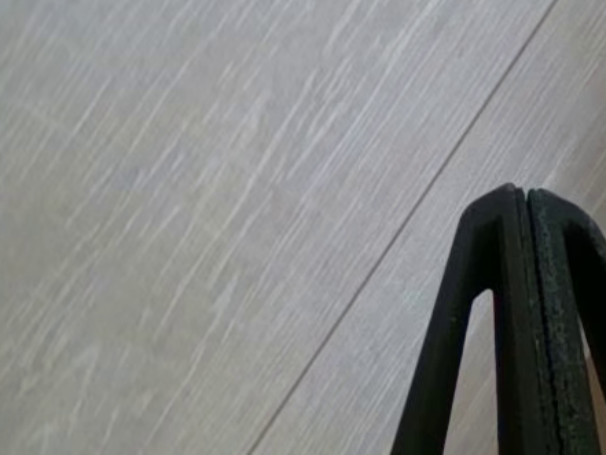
1. What depth does the camera see pixel column 359, row 145 at?
The scene depth at pixel column 359, row 145 is 33.1 cm.
2. Could you estimate how far pixel column 171, row 55 is from the camera?
Relative to the camera, pixel column 171, row 55 sits at a depth of 31.7 cm.
3. Give me the depth of pixel column 411, row 239.
Along the camera's viewing axis, pixel column 411, row 239 is 34.1 cm out.
4. At what distance from the camera does pixel column 230, row 249 appear?
The camera is separated from pixel column 230, row 249 by 33.0 cm.
5. How far back from the lens is pixel column 351, row 355?
From the viewpoint of this photo, pixel column 351, row 355 is 34.3 cm away.
6. what is distance of pixel column 287, row 381 to the camera
Pixel column 287, row 381 is at a depth of 34.0 cm.
7. Find the depth of pixel column 507, row 127.
The estimated depth of pixel column 507, row 127 from the camera is 33.9 cm.
